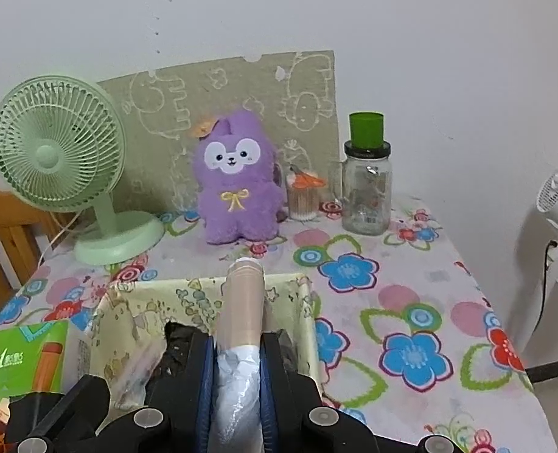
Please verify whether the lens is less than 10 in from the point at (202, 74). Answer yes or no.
No.

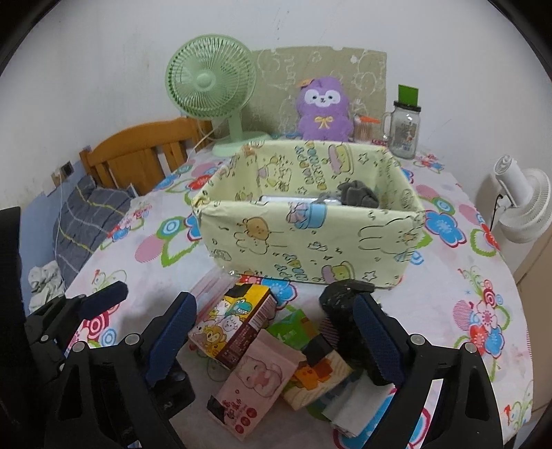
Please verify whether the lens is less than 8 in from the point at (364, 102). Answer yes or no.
No.

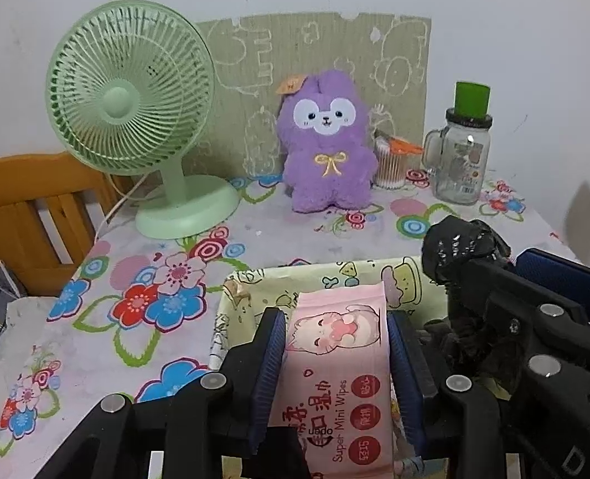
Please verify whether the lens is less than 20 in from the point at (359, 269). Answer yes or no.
Yes.

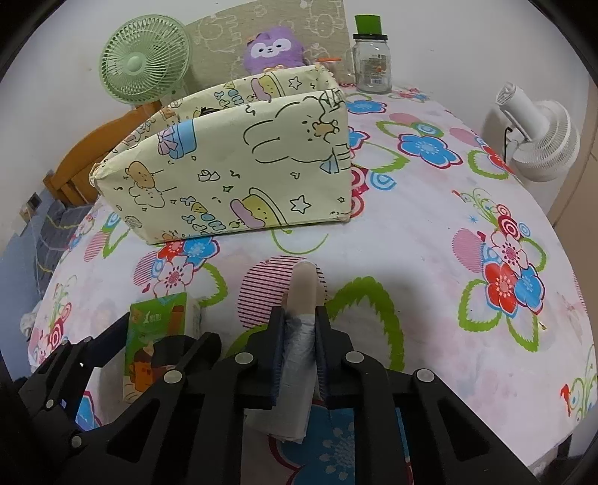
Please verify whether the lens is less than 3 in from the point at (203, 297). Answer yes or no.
No.

